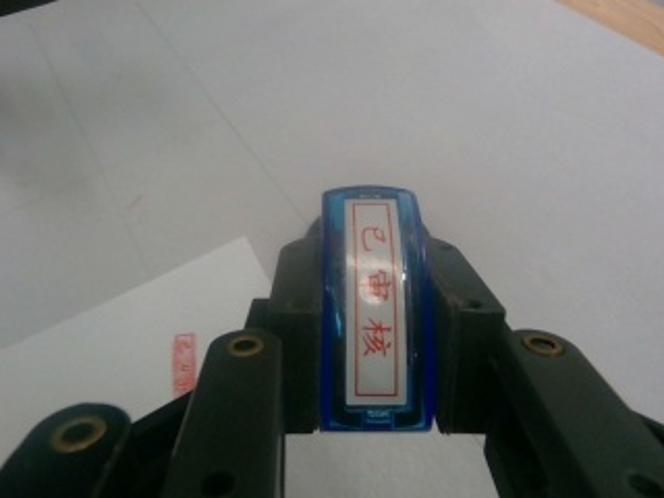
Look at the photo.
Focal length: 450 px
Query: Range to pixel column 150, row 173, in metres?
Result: ~0.295 metres
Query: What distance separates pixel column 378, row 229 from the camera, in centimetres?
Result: ~9.3 centimetres
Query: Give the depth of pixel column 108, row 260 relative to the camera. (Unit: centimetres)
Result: ~25.8 centimetres
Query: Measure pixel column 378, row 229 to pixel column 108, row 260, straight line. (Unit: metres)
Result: ~0.216 metres
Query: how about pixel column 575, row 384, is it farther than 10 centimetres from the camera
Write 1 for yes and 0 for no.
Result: 0
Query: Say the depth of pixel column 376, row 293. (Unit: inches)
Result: ~3.4 inches
